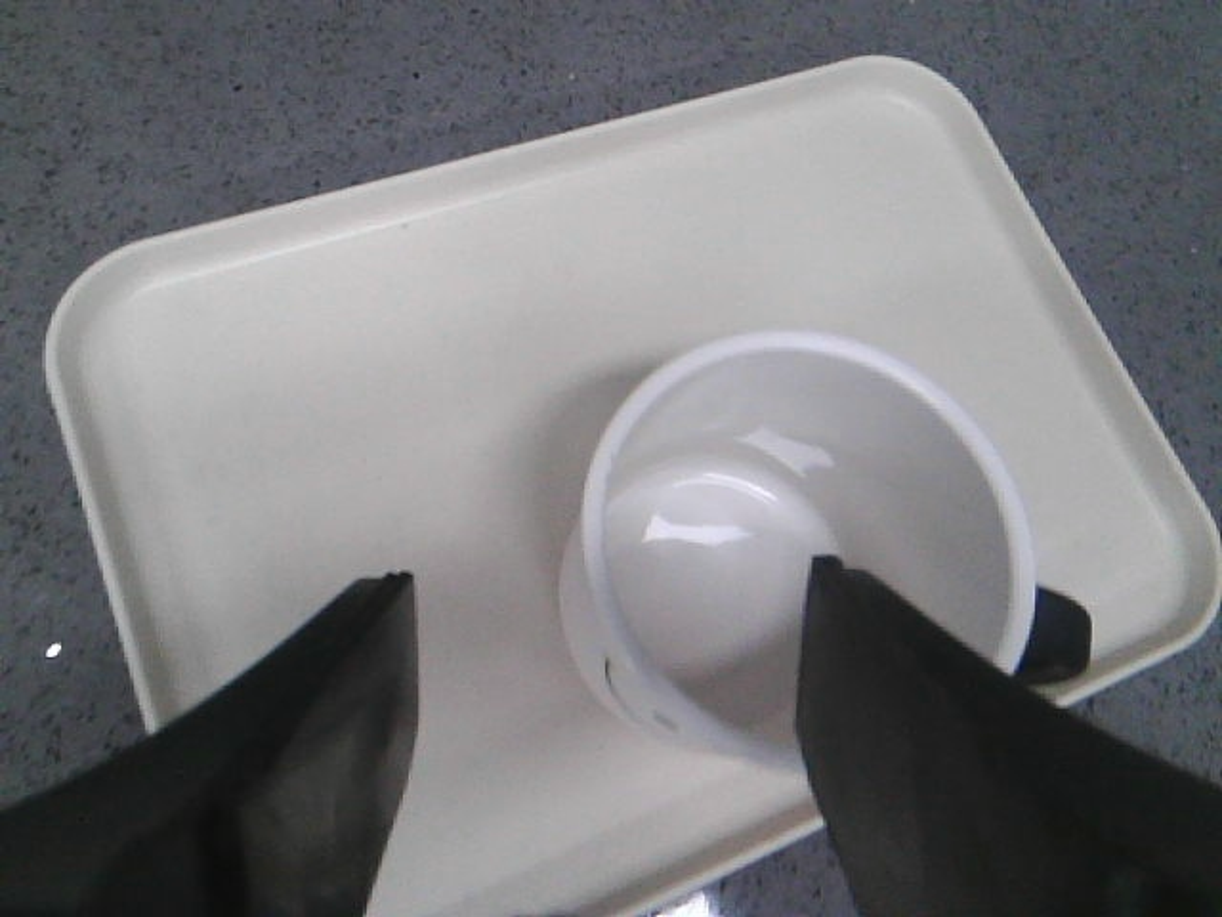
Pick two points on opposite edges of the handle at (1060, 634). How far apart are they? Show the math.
Physical size ≈ 2.6 cm
Edges: (1048, 683), (1070, 597)
Size in pixels = √((1070 − 1048)² + (683 − 597)²) = 89 px
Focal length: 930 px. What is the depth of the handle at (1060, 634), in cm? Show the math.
Distance = focal length × physical size ÷ size in pixels = 930 × 2.6 ÷ 89 = 27.2 cm
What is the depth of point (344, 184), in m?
0.29
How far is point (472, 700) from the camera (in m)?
0.25
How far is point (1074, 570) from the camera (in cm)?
29.1
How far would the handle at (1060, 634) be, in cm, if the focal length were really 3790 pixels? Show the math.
Distance = focal length × physical size ÷ size in pixels = 3790 × 2.6 ÷ 89 = 110.7 cm
